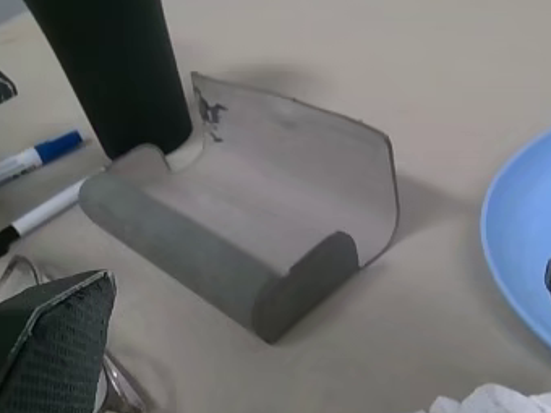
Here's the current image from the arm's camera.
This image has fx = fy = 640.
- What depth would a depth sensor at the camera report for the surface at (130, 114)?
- 15.7 inches
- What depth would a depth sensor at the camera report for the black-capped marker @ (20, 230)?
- 14.5 inches
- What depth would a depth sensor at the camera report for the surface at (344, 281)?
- 10.8 inches
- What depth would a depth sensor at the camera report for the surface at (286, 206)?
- 12.7 inches
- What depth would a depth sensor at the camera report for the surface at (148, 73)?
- 15.3 inches
